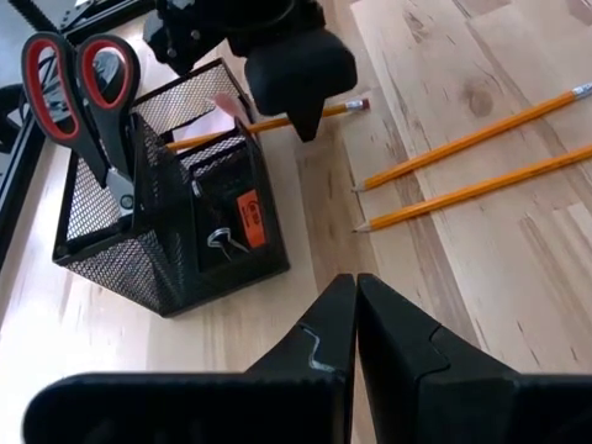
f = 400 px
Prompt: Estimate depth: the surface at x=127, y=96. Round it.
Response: 27 centimeters

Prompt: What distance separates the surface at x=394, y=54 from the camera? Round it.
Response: 37 centimeters

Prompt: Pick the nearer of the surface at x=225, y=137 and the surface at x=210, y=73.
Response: the surface at x=225, y=137

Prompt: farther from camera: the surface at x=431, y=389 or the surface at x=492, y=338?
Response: the surface at x=492, y=338

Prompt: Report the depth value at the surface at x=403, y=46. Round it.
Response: 37 centimeters

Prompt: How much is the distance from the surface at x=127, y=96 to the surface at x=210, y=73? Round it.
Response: 12 centimeters

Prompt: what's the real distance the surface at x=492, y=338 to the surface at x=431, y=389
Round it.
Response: 19 centimeters

